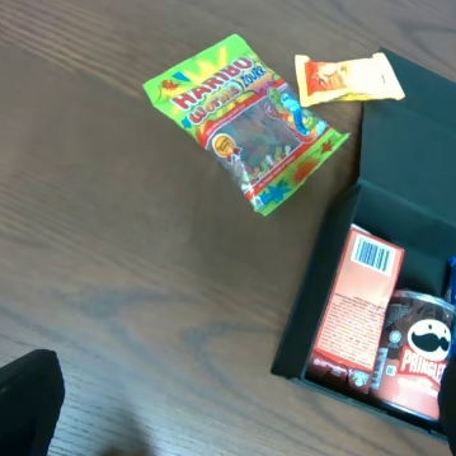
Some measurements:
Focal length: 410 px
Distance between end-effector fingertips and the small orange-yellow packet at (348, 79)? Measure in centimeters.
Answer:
43.9 cm
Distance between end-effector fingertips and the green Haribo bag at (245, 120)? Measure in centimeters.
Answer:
36.5 cm
